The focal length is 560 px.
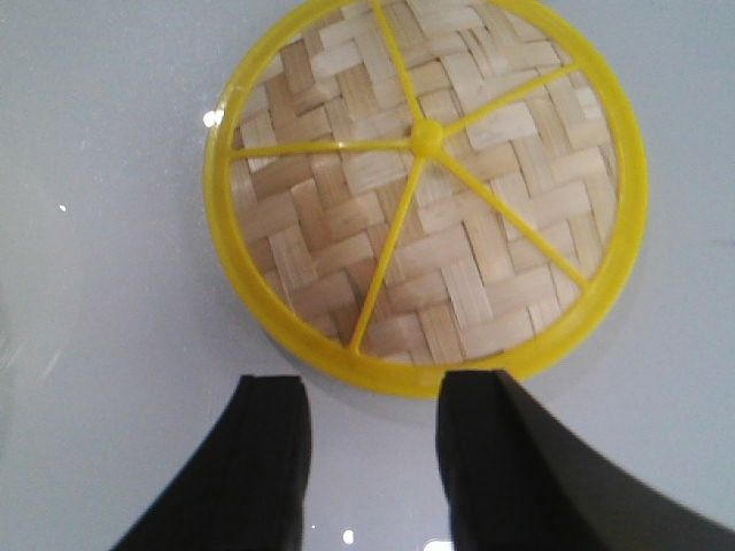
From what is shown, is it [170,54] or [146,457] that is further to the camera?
[170,54]

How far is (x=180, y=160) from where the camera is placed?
12.02 inches

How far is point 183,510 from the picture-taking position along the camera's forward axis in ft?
0.251

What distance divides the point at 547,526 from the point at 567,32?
0.925 ft

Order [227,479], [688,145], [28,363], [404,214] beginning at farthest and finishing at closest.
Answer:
[688,145] → [28,363] → [404,214] → [227,479]

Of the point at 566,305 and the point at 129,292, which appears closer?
the point at 566,305

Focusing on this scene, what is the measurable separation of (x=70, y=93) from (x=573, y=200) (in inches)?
10.75

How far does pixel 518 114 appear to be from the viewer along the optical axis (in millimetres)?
271

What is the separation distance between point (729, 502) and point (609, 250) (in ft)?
0.417

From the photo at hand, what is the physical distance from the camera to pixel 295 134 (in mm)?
275

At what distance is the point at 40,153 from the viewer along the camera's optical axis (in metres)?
0.307

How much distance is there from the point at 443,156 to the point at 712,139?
0.157 meters

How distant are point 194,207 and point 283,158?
0.060 m

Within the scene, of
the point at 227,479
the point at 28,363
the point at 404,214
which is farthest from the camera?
the point at 28,363

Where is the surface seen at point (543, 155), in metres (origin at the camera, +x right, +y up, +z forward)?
(0.085, 0.051, 0.268)

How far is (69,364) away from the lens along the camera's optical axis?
280 mm

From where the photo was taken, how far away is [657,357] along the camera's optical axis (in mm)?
277

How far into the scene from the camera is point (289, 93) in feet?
0.935

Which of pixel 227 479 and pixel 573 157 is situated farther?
pixel 573 157

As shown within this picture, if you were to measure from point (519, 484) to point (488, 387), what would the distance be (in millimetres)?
27

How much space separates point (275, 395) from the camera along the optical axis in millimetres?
104

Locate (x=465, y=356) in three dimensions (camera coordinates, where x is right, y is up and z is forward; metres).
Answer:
(0.046, -0.043, 0.257)

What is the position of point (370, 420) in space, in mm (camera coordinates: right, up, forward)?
(3, -76, 271)
